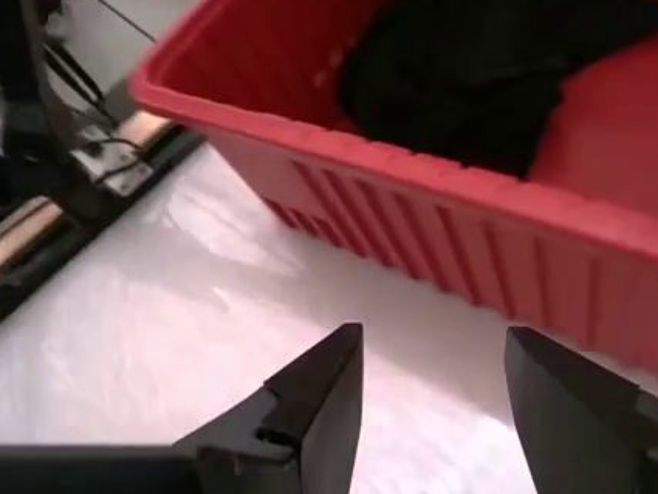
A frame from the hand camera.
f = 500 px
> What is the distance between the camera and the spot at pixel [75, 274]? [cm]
65.5
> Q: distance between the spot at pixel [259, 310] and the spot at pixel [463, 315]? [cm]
20.6
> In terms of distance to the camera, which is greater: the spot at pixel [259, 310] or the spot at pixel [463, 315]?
spot at pixel [259, 310]
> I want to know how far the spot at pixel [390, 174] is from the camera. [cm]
26.4
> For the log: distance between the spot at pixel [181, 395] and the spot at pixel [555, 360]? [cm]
45.8
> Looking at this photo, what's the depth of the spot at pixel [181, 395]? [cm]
48.7
